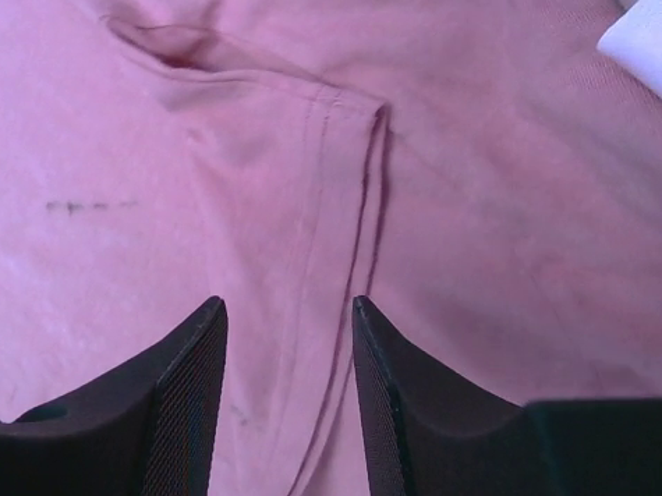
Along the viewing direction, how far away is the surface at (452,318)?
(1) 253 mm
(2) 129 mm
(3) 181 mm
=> (3) 181 mm
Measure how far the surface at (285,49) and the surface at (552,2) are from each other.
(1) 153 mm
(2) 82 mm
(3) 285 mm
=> (2) 82 mm
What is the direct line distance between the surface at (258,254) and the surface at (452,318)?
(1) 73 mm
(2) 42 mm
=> (1) 73 mm
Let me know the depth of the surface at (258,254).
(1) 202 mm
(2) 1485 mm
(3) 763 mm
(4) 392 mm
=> (1) 202 mm
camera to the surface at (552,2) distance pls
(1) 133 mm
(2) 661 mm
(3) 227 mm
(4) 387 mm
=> (1) 133 mm
